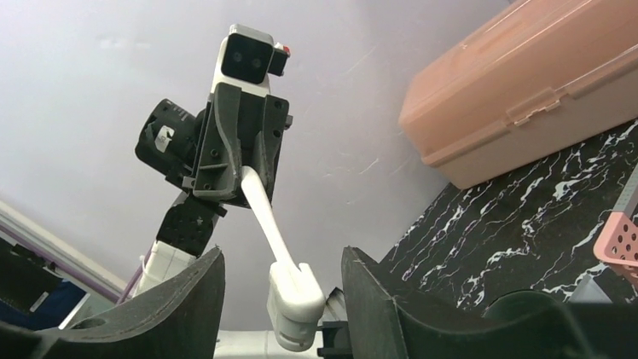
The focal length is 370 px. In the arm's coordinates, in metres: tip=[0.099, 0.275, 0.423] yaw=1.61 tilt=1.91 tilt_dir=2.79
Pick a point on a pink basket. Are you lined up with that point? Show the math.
Pink basket: pixel (623, 240)
Spot straight below the gripper: below the picture
Gap right in the picture ~ 0.181 m
Gap up in the picture ~ 0.215 m
Picture right, in the arm's axes = (cos(yaw), sin(yaw)) = (cos(1.61), sin(1.61)) = (-0.039, 0.999)
Picture up, in the arm's axes = (-sin(yaw), cos(yaw)) = (-0.999, -0.039)
Move = gap right * picture right + gap up * picture up = 0.181 * (-0.039, 0.999) + 0.215 * (-0.999, -0.039) = (-0.222, 0.172) m
Goal = tip + move = (0.099, 0.275) + (-0.222, 0.172) = (-0.123, 0.447) m
Distance to move = sqrt((-0.222)**2 + 0.172**2) = 0.281 m
Lined up (within 0.02 m)? 0.281 >= 0.02, so no
